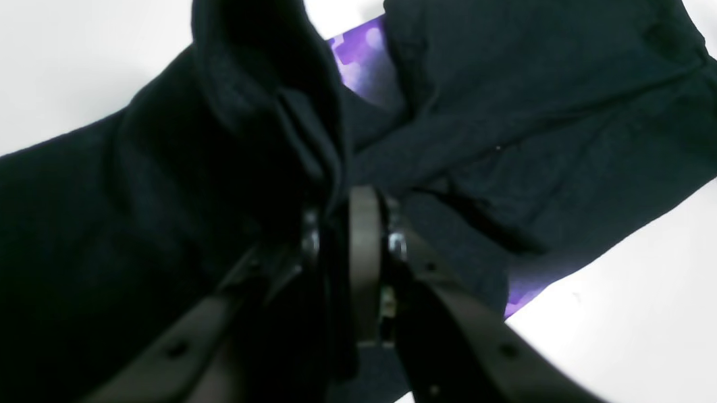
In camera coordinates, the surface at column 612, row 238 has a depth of 22.4 cm.
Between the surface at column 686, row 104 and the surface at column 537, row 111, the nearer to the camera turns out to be the surface at column 537, row 111.
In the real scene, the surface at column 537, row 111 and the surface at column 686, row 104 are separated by 12.4 cm, point to point.
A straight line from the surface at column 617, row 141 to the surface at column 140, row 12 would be 28.8 cm long.
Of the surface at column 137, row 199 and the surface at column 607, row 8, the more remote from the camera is the surface at column 607, row 8.
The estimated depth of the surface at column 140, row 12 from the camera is 19.0 cm.
